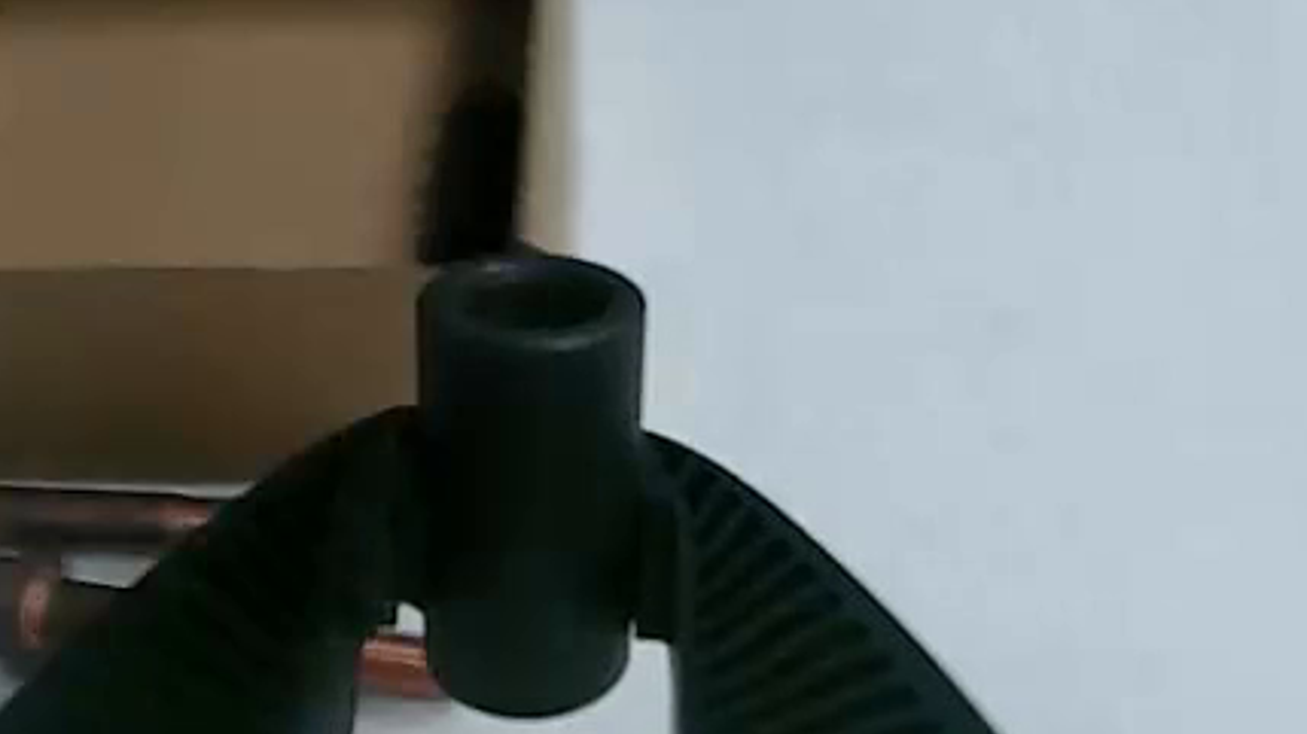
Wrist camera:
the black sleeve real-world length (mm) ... 41
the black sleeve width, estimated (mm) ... 20
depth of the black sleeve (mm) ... 112
